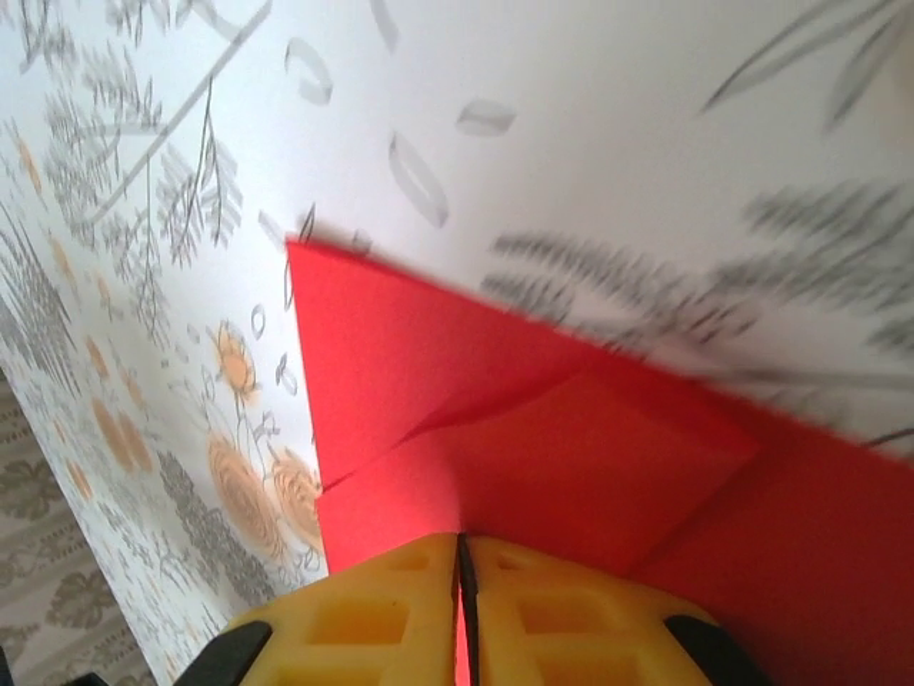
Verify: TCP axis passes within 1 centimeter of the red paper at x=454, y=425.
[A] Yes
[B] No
B
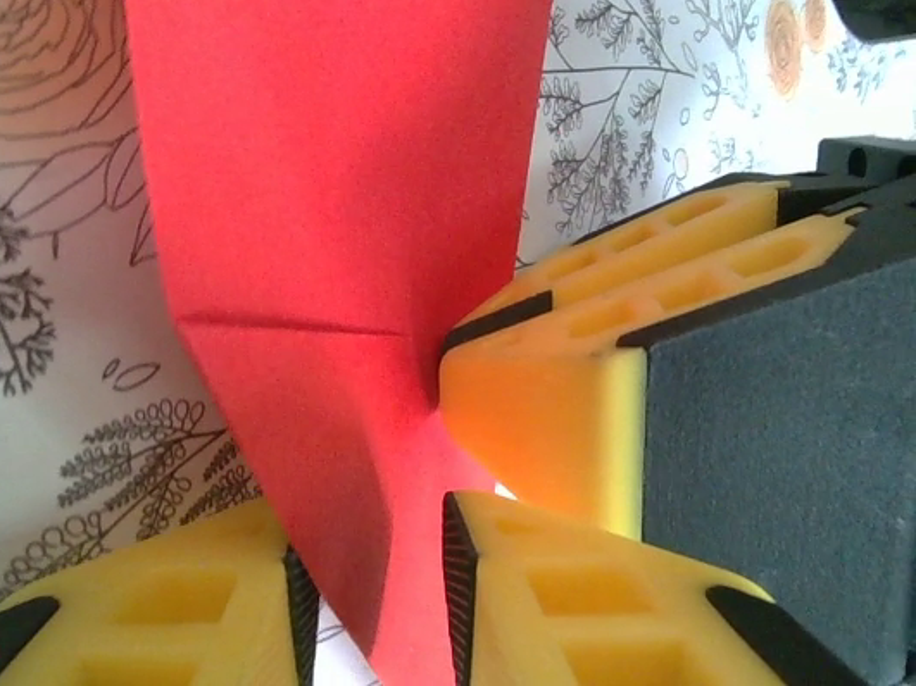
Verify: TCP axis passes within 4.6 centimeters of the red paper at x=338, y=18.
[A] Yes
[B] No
B
